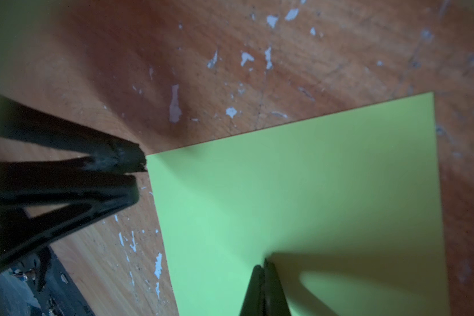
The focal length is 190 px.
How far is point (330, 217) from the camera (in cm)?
8.1
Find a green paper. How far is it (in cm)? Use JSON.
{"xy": [318, 193], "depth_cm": 8.1}
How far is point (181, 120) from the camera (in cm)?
10.8
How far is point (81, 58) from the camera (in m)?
0.138
